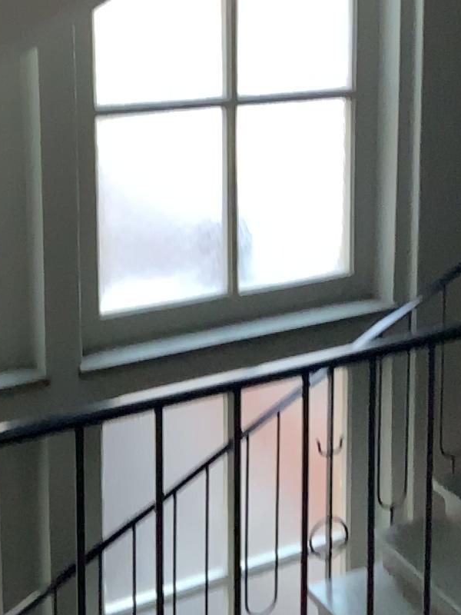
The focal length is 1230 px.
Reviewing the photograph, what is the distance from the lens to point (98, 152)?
4868 millimetres

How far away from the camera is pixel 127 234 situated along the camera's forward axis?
506cm

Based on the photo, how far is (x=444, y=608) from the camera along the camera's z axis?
16.1 ft

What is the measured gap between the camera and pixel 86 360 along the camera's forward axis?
16.5ft
